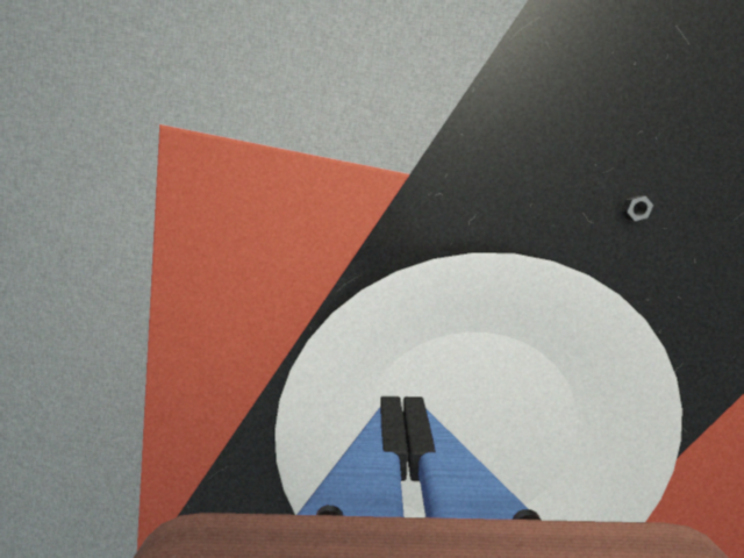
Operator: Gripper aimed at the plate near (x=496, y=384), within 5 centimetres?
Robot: no
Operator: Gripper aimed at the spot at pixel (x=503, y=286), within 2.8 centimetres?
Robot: no
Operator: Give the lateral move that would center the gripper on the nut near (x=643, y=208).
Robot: right by 15.1 centimetres
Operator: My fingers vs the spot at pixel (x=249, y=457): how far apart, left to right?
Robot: left by 10.1 centimetres
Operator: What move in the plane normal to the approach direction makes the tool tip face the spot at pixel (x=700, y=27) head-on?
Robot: right by 16.8 centimetres, up by 16.0 centimetres
